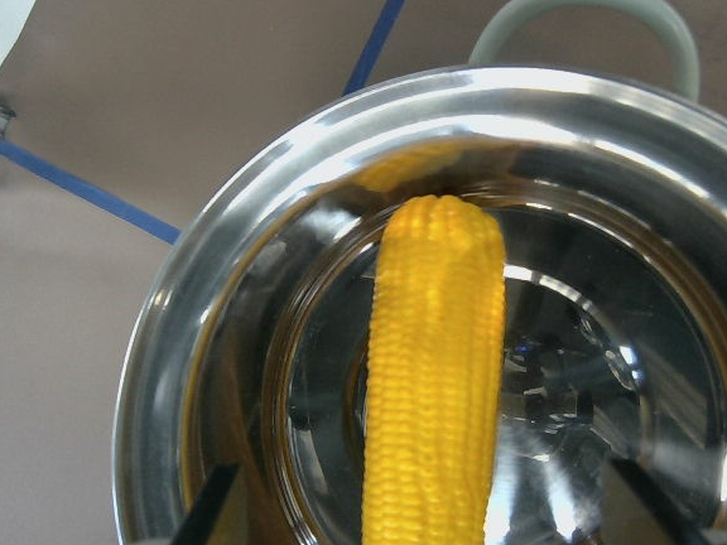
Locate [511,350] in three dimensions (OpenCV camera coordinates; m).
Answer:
(0.065, 0.034, 0.254)

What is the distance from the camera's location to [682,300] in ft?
0.702

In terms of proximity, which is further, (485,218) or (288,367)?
(288,367)

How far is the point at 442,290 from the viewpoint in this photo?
0.703 ft

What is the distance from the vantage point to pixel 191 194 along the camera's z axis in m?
0.351

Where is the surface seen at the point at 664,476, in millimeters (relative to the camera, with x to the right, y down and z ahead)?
(120, 81, 232)

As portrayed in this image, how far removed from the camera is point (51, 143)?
380 millimetres

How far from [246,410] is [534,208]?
0.142m

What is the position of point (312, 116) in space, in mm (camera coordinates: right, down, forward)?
(-17, -52, 194)

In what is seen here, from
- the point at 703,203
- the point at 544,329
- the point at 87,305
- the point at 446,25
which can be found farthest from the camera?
the point at 87,305

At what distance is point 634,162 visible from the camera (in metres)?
0.177

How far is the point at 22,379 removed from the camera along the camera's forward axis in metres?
0.370

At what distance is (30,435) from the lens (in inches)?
14.38

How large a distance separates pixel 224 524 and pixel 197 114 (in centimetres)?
28.2

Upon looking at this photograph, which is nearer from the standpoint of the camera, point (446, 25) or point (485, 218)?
point (485, 218)

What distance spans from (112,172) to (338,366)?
0.206 m

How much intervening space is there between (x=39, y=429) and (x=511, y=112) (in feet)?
1.113

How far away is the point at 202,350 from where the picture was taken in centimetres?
21.5

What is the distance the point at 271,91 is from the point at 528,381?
219mm

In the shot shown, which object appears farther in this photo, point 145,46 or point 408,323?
point 145,46

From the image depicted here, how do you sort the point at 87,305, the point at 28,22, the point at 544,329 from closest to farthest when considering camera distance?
1. the point at 544,329
2. the point at 87,305
3. the point at 28,22

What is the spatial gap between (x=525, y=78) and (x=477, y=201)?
62 mm

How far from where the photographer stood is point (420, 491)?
212mm
